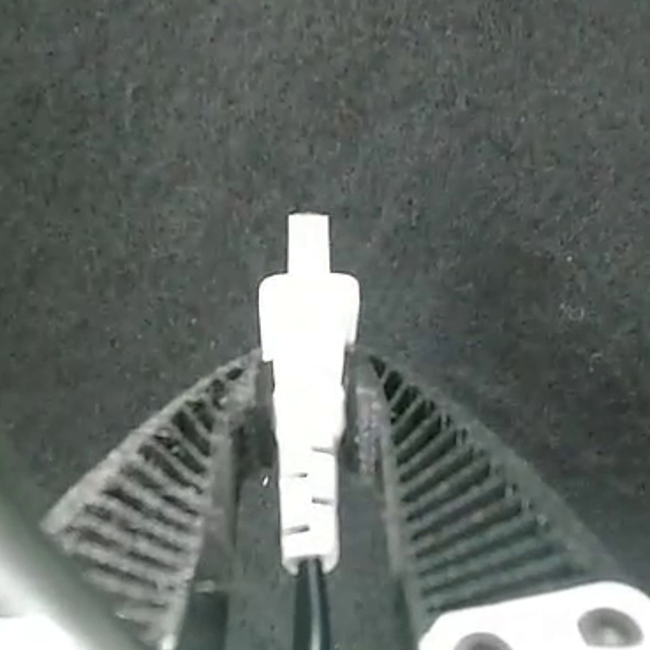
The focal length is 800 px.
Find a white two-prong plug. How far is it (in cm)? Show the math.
Pixel: (307, 316)
Endpoints: (309, 214), (309, 559)
Size in pixels = 559 - 214 = 345 px
Actual size ≈ 5.5 cm
Distance = focal length × actual size / size in pixels = 800 × 5.5 / 345 = 12.8 cm
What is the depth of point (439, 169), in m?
0.188
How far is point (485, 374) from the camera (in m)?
0.183
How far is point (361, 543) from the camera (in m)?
0.175
